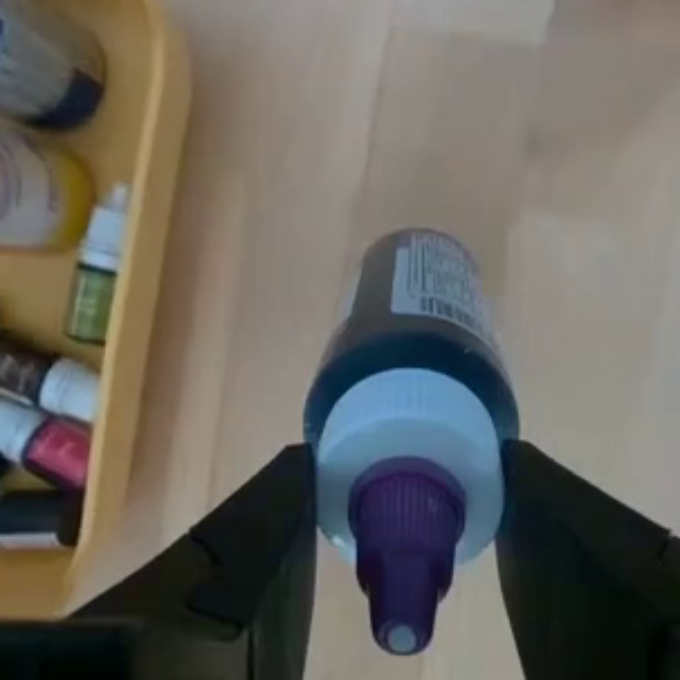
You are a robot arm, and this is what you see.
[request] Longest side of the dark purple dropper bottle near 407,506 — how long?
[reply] Roughly 24 millimetres
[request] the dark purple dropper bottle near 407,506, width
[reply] Roughly 11 millimetres
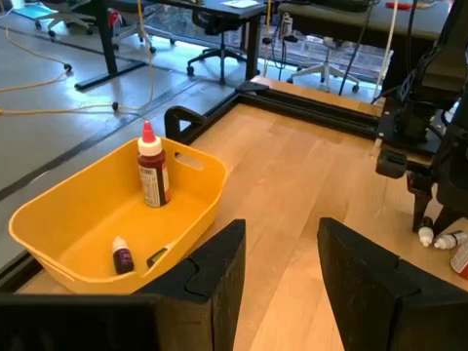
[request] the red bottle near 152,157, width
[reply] Roughly 33 millimetres
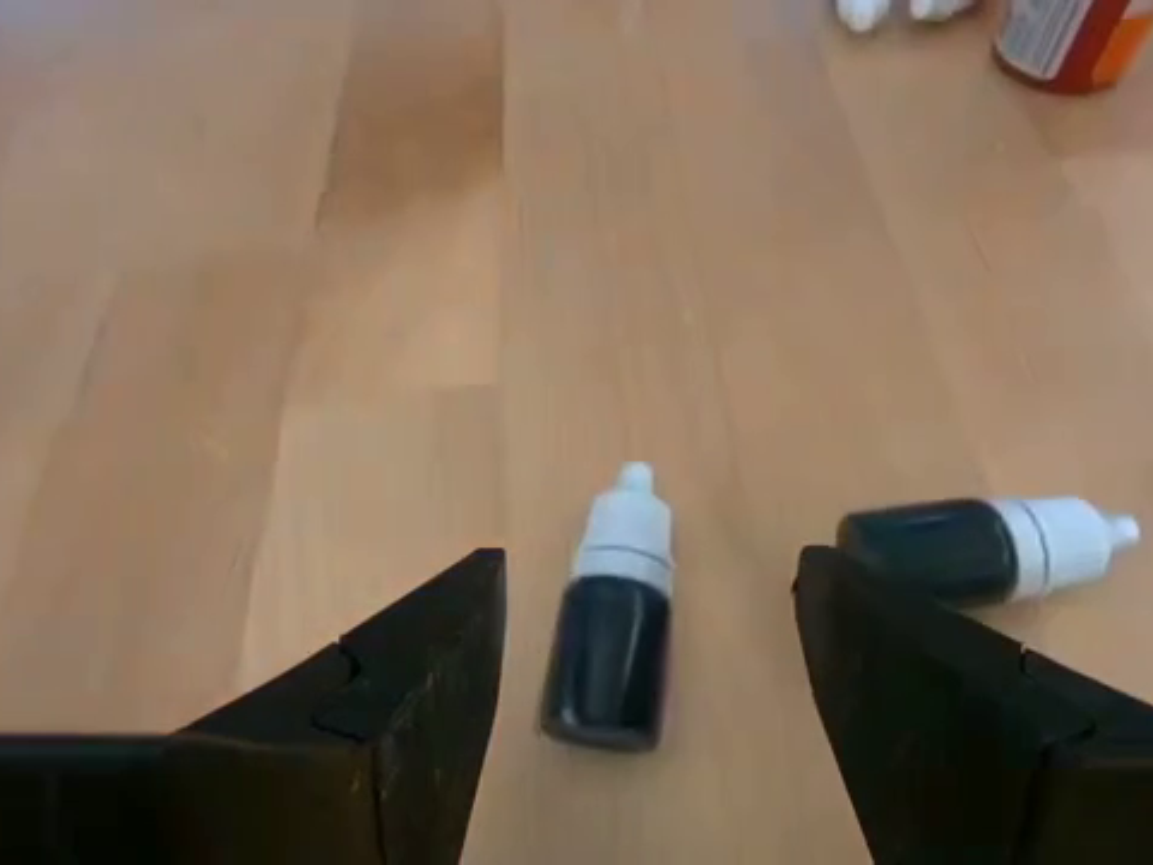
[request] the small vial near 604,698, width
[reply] Roughly 17 millimetres
